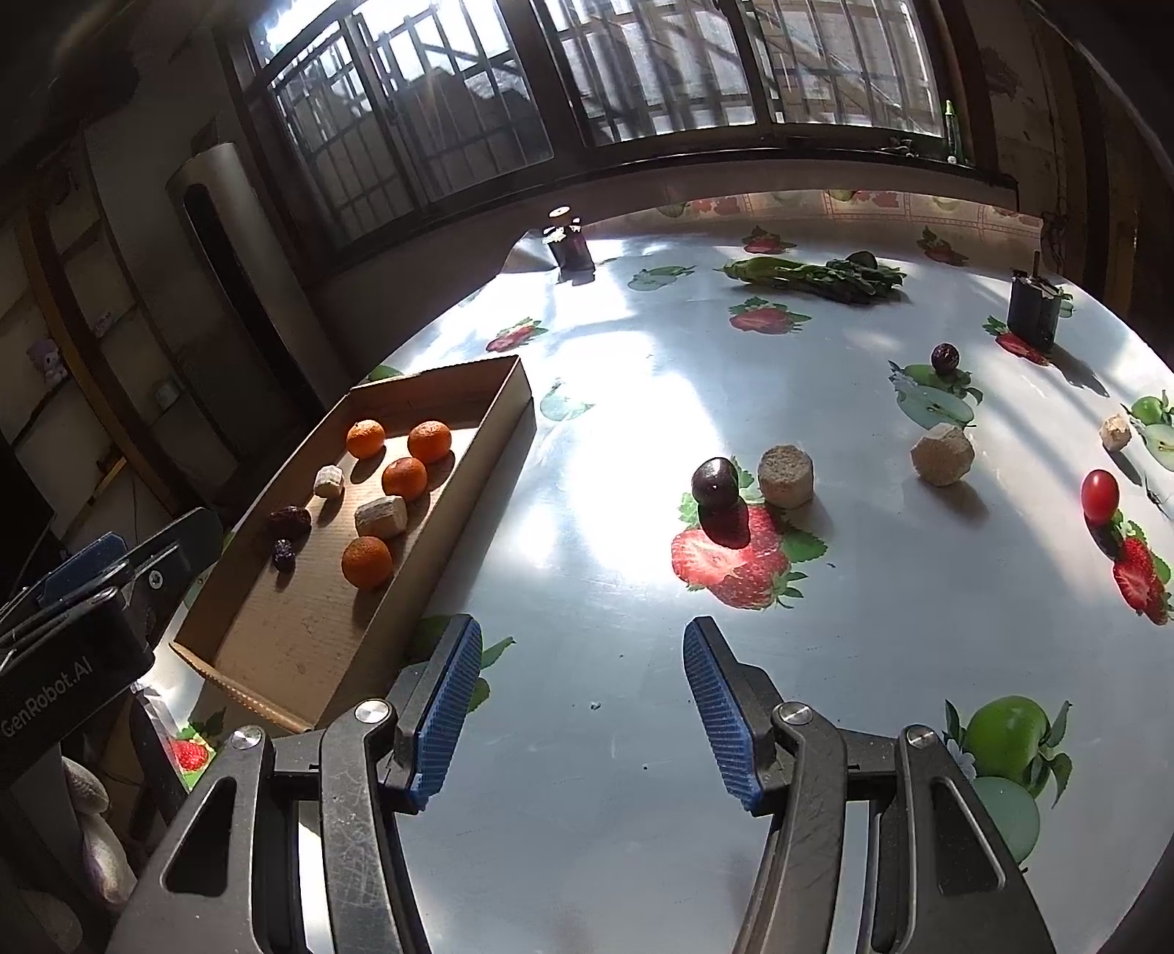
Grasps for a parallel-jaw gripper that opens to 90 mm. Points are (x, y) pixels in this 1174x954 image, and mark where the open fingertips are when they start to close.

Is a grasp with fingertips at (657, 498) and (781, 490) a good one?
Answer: No

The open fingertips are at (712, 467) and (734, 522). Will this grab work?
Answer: Yes

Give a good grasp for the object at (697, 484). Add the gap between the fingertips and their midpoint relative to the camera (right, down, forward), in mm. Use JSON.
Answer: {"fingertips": [[701, 455], [740, 541]], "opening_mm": 65, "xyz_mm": [71, -6, 223]}

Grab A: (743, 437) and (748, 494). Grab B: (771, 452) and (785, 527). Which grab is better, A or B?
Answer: B

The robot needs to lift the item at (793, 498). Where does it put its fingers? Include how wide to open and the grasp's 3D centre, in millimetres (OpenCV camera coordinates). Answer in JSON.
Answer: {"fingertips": [[760, 450], [817, 528]], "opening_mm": 63, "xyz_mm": [105, -11, 213]}

